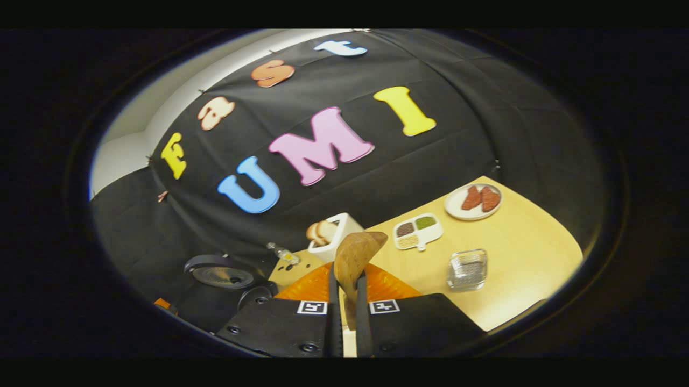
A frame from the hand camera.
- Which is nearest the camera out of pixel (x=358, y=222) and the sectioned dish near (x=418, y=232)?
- The sectioned dish near (x=418, y=232), by the look of it.
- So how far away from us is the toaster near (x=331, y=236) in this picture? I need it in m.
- I'd estimate 0.548m.
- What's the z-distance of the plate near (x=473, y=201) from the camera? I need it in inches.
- About 17.5in.
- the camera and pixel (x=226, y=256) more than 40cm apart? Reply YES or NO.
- YES
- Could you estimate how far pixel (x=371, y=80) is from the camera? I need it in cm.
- Somewhere near 54.7cm.
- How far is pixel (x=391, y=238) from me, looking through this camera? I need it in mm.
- Maybe 604mm.
